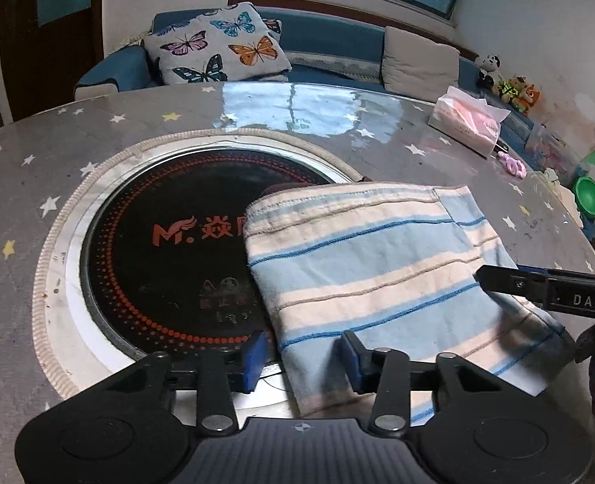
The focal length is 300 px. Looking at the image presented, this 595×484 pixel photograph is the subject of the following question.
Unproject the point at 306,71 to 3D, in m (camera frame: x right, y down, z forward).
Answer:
(0.046, -0.972, 1.488)

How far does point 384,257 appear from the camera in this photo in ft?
0.640

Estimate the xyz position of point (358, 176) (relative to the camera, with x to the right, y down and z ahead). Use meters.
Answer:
(0.062, -0.067, 0.295)

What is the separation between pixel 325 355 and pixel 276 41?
1568 mm

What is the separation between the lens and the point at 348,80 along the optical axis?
155.4 cm

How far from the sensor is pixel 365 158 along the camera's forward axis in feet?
1.066

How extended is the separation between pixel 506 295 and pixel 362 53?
1850 millimetres

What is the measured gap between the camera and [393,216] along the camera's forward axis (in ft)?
0.696

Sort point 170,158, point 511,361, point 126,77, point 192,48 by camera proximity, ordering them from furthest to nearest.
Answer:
point 192,48 > point 126,77 > point 170,158 > point 511,361

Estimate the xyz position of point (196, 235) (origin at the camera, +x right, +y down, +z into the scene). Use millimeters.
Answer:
(-77, -6, 217)

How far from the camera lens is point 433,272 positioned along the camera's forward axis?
188 millimetres

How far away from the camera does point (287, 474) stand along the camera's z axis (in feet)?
0.137

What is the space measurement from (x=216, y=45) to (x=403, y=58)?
1.118 m

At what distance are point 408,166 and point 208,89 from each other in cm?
31.9

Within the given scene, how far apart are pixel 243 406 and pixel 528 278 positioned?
20.0cm

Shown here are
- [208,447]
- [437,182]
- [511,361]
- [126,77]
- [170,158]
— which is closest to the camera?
[208,447]

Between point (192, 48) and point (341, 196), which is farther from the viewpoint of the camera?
point (192, 48)

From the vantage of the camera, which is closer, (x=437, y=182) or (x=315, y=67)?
(x=437, y=182)

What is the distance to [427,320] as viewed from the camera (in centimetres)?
16.9

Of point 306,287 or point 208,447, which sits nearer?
point 208,447

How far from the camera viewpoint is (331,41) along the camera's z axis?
1.477 meters

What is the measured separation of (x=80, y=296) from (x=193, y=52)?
1.335m

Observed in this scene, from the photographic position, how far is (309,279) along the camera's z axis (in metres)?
0.183
